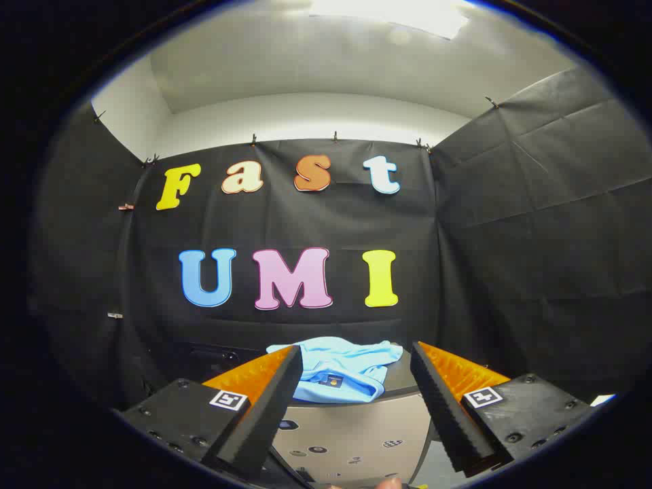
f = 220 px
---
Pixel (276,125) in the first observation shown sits 1630 mm from the camera.
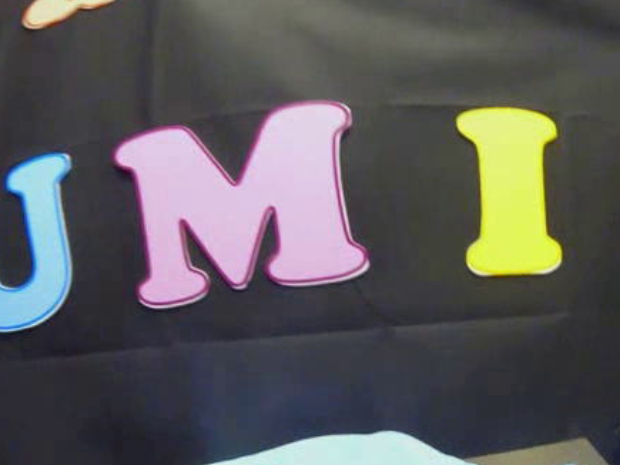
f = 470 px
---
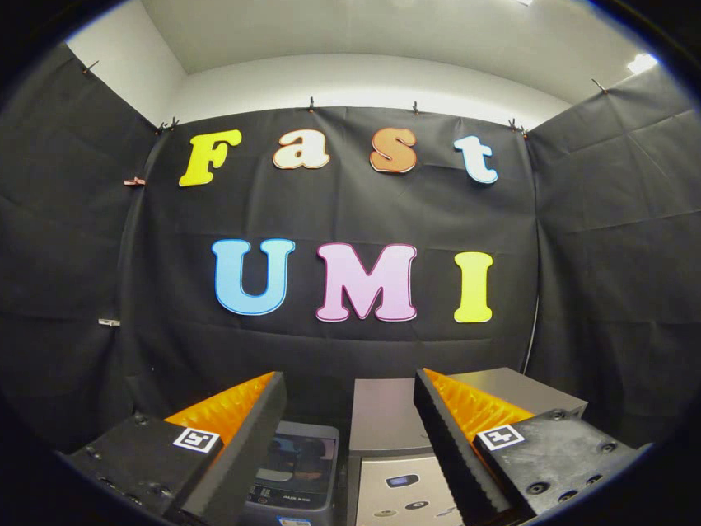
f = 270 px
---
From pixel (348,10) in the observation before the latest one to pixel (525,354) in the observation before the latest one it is 738 mm.
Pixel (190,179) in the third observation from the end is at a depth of 1150 mm.
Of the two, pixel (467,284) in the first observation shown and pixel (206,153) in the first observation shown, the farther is pixel (206,153) in the first observation shown.
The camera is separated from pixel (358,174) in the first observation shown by 1217 mm.
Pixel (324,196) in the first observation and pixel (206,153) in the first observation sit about 907 mm from each other.
